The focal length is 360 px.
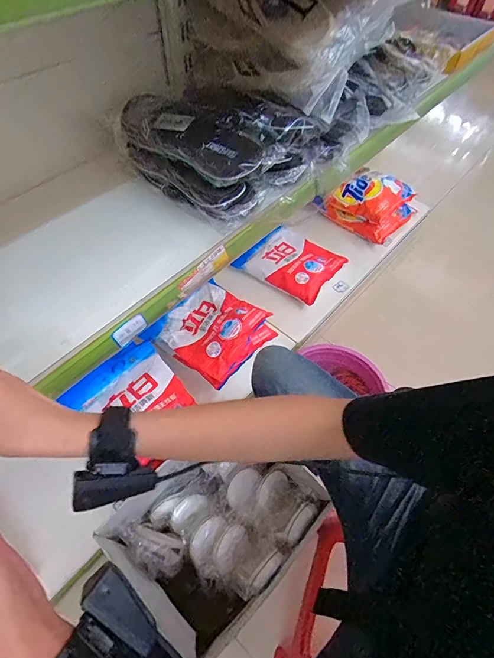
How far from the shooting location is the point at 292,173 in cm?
59.8

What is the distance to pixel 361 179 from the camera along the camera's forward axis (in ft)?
3.97

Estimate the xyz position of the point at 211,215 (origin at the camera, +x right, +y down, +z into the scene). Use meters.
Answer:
(-0.054, -0.170, 0.544)

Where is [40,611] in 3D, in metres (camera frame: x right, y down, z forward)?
(-0.153, 0.208, 0.267)

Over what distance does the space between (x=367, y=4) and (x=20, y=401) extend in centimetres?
69.5

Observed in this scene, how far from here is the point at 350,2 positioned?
0.53 m

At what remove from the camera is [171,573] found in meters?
0.70

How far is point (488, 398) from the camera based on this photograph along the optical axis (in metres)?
0.29

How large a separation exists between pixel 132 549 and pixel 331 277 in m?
0.88

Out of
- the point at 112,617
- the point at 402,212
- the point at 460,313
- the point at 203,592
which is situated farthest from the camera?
the point at 460,313

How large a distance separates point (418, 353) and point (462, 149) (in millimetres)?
1395

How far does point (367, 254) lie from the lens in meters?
1.21

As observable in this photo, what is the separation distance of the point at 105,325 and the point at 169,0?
56.5 cm

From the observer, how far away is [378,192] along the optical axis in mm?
1193

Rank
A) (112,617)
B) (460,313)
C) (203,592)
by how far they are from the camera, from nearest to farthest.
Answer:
1. (112,617)
2. (203,592)
3. (460,313)

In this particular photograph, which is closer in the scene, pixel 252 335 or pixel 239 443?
pixel 239 443

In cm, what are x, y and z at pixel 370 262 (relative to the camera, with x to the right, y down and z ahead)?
(40.8, -22.0, 119.5)

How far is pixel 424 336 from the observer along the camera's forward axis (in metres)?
1.60

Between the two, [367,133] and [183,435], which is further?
[367,133]

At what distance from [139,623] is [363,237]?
3.870 ft

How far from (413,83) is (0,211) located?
0.83 m

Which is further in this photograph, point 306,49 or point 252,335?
point 252,335

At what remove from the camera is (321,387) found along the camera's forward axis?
593 mm
